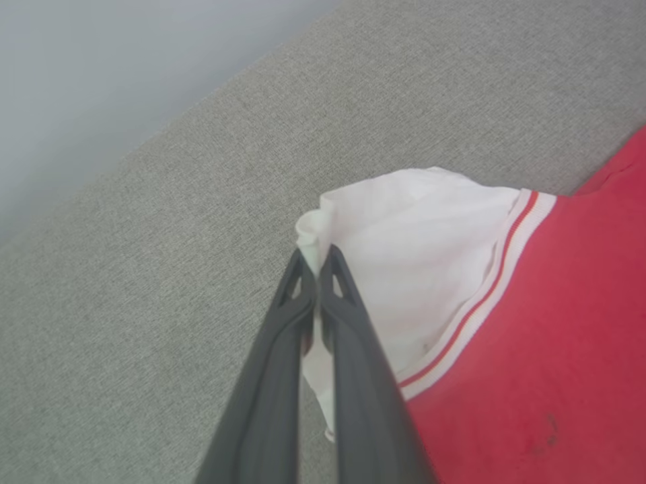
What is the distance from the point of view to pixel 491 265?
17.8cm

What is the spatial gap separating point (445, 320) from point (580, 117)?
160 mm

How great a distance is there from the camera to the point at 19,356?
206 millimetres

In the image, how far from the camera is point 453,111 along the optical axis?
21.2 centimetres

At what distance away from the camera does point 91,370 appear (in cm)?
19.6

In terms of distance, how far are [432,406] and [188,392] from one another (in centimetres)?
13.1

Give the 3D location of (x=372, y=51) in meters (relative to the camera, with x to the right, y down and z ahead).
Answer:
(0.037, -0.143, 0.239)

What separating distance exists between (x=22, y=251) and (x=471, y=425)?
12.20 inches

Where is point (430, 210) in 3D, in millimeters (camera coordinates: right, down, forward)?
(57, -17, 171)

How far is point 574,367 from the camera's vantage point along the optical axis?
0.162m

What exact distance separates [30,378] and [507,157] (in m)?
0.326

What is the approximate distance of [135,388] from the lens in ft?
0.621

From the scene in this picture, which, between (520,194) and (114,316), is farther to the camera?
(114,316)

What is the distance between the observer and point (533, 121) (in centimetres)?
20.2

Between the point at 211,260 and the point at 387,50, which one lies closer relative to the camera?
the point at 211,260

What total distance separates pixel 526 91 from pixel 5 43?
1.290 ft

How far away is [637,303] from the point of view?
0.166m

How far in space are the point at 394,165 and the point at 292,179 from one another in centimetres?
6.6

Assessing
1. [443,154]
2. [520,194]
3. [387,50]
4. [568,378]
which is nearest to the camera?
[568,378]

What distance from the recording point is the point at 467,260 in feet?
0.580

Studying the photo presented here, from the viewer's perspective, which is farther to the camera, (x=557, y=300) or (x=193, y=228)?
(x=193, y=228)

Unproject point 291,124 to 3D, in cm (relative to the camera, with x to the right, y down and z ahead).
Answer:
(-2.2, -8.3, 22.8)

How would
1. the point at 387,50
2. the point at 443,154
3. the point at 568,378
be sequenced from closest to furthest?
the point at 568,378 < the point at 443,154 < the point at 387,50
